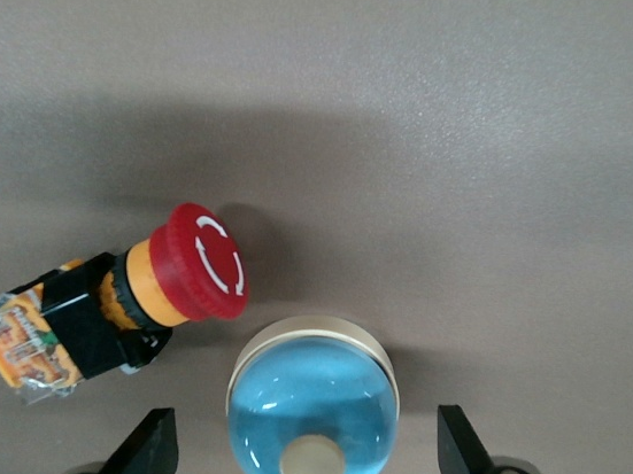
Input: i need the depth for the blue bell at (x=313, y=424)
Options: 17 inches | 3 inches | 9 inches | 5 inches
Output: 5 inches
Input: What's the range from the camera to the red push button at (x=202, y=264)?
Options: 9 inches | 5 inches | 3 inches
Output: 5 inches
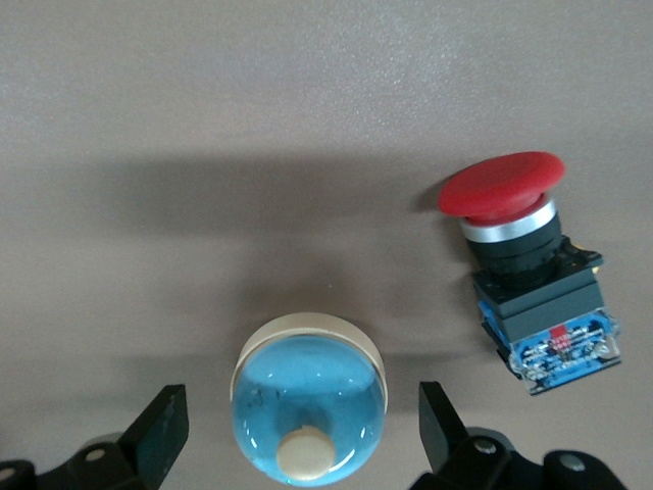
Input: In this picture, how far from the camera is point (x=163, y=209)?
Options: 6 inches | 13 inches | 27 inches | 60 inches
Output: 6 inches
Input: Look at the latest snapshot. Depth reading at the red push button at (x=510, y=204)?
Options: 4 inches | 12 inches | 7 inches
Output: 4 inches
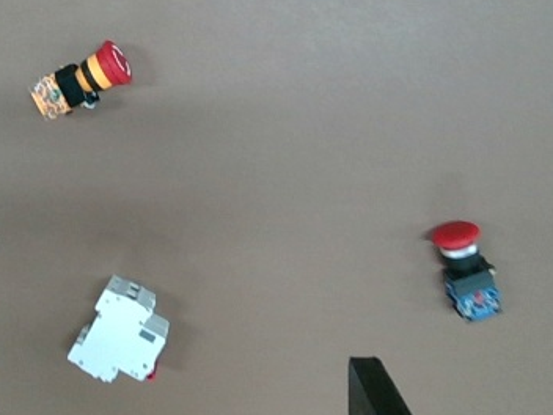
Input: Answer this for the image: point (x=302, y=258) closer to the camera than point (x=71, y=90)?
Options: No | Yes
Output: No
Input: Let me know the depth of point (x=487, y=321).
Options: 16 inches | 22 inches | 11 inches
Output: 22 inches
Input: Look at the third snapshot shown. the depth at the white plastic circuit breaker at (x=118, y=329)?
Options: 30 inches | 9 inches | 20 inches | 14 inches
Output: 20 inches
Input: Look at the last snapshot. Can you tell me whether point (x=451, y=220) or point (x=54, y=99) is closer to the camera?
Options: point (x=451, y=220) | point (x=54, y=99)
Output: point (x=54, y=99)
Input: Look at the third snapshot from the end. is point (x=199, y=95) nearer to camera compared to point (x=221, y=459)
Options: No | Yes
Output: Yes
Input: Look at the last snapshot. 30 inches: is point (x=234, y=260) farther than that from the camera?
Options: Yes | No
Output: No
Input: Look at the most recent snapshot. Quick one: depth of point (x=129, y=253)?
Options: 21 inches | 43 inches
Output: 21 inches
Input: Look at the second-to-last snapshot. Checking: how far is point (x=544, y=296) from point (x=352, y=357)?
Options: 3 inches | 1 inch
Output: 3 inches
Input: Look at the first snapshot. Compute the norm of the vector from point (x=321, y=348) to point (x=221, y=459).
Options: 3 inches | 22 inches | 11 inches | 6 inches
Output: 3 inches
